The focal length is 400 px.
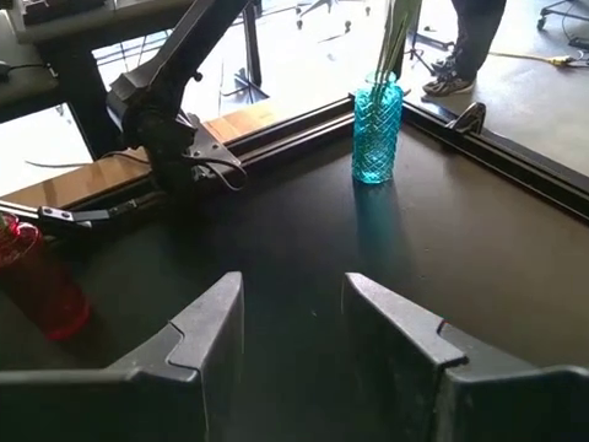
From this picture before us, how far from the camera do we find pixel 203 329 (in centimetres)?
6.9

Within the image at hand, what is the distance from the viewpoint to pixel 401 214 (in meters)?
0.49

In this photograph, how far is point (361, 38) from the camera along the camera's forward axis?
317.0 centimetres

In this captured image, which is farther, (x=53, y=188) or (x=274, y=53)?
(x=274, y=53)

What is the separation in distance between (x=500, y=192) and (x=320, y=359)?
0.31 meters

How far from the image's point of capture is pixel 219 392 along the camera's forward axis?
69 mm

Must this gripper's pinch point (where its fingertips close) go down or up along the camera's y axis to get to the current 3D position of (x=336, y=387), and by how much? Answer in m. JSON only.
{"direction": "down", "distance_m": 0.120}

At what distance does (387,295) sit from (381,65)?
41.2 cm

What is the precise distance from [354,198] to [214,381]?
45.8 centimetres

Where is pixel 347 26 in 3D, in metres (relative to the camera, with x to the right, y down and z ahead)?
(0.438, -1.619, 3.349)

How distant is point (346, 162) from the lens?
56.8 cm

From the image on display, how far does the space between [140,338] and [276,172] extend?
286 mm

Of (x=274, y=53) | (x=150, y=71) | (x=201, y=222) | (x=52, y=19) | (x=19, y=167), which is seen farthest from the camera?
(x=274, y=53)

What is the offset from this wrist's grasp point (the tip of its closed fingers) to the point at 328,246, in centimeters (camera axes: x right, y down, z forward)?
(3.5, 1.0, 34.3)

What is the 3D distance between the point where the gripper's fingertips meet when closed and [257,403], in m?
0.26

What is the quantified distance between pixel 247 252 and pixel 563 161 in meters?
1.98

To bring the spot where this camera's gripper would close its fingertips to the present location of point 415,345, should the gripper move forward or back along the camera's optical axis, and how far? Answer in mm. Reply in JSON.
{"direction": "back", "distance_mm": 40}

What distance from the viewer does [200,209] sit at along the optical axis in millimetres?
510

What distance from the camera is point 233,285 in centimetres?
9.4

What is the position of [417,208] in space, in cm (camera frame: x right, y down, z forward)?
(14.7, -1.5, 49.1)

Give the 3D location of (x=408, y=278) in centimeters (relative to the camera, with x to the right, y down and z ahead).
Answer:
(11.4, 5.8, 41.5)

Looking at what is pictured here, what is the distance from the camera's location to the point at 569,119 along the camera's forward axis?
2174mm

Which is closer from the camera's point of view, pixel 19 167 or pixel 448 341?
pixel 448 341

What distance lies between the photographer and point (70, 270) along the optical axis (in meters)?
0.44

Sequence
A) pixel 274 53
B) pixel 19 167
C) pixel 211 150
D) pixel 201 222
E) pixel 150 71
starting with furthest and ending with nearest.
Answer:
pixel 274 53
pixel 19 167
pixel 211 150
pixel 201 222
pixel 150 71

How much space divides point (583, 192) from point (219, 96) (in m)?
2.38
